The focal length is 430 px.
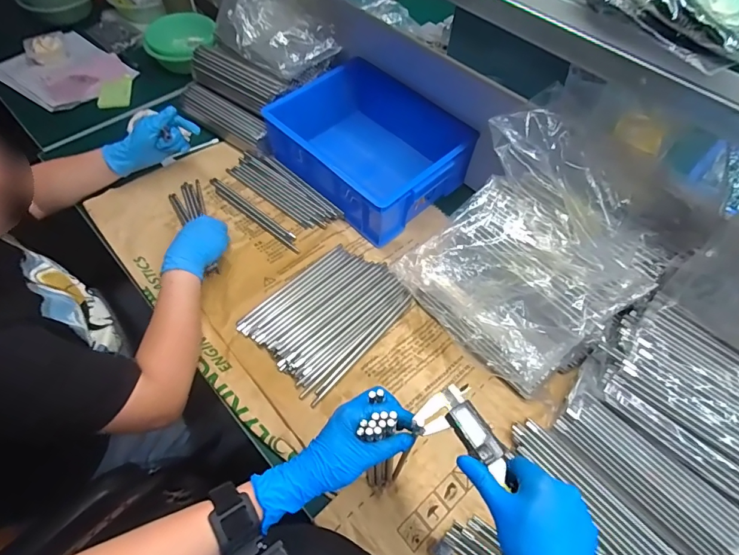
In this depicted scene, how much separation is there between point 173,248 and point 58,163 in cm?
33.7

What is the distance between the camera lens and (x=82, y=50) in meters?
1.107

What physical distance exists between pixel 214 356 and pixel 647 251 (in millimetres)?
648

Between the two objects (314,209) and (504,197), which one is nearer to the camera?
(504,197)

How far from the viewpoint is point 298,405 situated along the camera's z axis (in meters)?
0.640

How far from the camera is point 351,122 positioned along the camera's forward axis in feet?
3.206

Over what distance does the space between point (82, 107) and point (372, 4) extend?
76.3cm

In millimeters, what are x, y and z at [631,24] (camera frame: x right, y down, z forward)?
(235, -227, 388)

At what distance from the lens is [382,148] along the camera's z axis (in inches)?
38.02

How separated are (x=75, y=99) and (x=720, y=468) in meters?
1.363

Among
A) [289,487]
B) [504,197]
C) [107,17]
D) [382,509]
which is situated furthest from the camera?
[107,17]

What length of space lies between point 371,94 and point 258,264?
0.480m

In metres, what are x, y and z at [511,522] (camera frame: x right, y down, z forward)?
(0.112, 0.194, 0.341)

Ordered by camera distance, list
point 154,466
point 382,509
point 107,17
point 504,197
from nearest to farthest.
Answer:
1. point 382,509
2. point 504,197
3. point 154,466
4. point 107,17

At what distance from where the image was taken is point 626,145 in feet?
1.902

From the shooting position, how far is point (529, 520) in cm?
33.4

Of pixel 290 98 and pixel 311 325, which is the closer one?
pixel 311 325

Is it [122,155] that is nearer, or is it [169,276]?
[169,276]

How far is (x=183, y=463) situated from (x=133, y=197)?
1.762 ft

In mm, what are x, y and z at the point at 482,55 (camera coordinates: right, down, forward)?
(213, -418, 811)

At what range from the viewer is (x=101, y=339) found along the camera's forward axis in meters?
0.724

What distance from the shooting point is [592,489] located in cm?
57.9

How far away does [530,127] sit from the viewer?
544 millimetres
